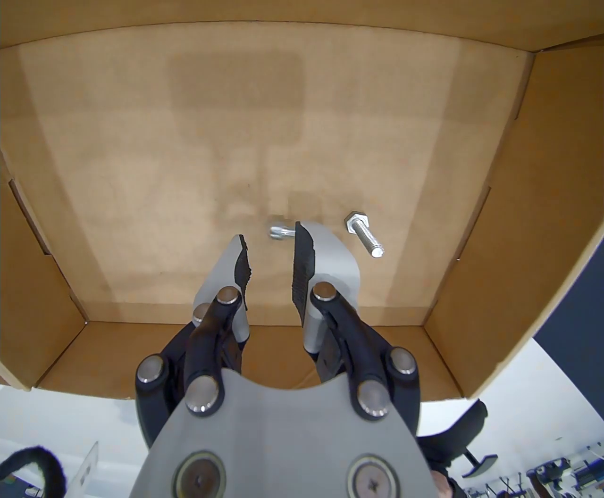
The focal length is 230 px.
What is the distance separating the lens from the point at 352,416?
53 millimetres

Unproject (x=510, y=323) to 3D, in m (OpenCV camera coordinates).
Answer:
(0.126, 0.047, 0.117)

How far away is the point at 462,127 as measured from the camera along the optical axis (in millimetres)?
117

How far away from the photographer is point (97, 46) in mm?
101

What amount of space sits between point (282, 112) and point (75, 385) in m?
0.23

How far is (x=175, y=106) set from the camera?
0.380 feet

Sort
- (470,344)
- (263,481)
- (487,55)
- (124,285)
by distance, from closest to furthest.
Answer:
(263,481)
(487,55)
(470,344)
(124,285)

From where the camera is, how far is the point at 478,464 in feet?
2.73

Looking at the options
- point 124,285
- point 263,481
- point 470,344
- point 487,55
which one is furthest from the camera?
point 124,285

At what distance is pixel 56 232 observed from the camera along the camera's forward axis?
0.15 metres

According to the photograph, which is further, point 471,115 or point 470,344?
point 470,344

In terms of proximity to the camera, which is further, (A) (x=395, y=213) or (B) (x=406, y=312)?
(B) (x=406, y=312)

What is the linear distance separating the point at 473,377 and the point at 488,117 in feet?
0.53

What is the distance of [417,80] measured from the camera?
10.7cm

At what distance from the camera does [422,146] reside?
4.86 inches

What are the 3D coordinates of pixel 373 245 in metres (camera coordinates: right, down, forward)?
(0.044, 0.003, 0.117)

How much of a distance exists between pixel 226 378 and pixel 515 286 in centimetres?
15.4

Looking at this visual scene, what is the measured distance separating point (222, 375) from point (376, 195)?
0.12m

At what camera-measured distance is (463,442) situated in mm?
757

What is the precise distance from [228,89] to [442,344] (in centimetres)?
22.6

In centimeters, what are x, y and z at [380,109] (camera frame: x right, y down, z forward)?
(4.8, -6.9, 11.5)

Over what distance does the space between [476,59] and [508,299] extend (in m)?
0.13

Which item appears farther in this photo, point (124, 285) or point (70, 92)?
point (124, 285)
